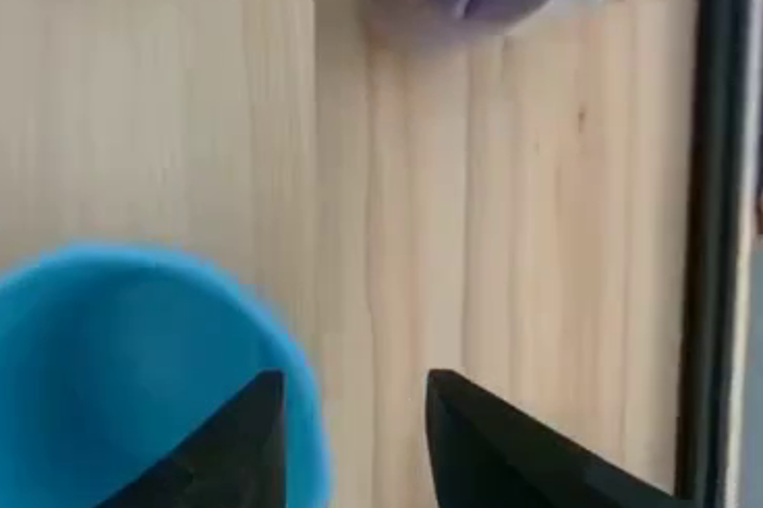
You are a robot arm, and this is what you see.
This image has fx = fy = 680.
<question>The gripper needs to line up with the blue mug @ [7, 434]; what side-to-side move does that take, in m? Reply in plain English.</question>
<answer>Taken left-right from the claw, the blue mug @ [7, 434] is located 0.078 meters to the left.</answer>
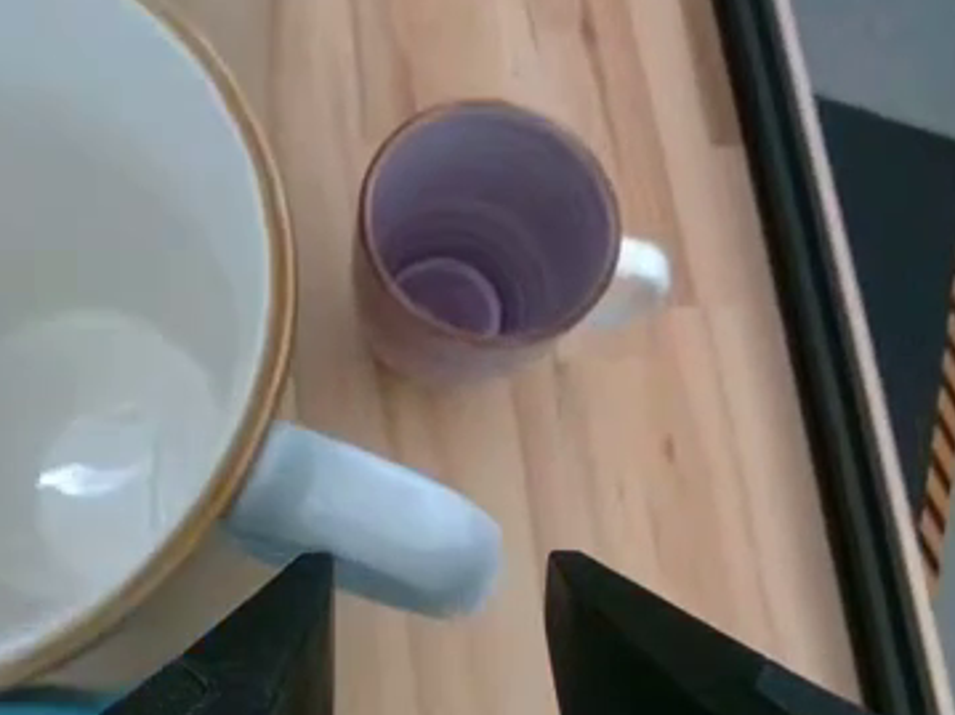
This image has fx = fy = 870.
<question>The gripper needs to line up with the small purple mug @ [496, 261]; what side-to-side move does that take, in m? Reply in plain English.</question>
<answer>Taken left-right from the claw, the small purple mug @ [496, 261] is located 0.041 meters to the right.</answer>
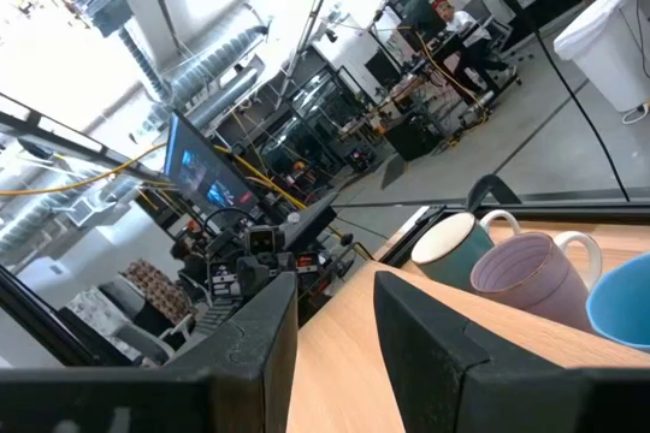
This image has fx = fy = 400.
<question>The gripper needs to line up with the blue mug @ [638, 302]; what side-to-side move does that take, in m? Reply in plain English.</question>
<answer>Taken left-right from the claw, the blue mug @ [638, 302] is located 0.236 meters to the right.</answer>
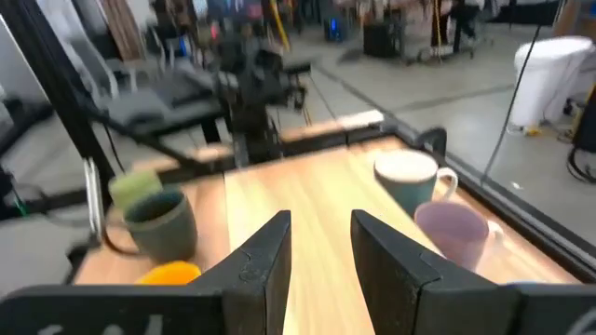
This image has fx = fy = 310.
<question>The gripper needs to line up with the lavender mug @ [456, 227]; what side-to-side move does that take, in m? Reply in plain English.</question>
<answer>Taken left-right from the claw, the lavender mug @ [456, 227] is located 0.208 meters to the right.</answer>
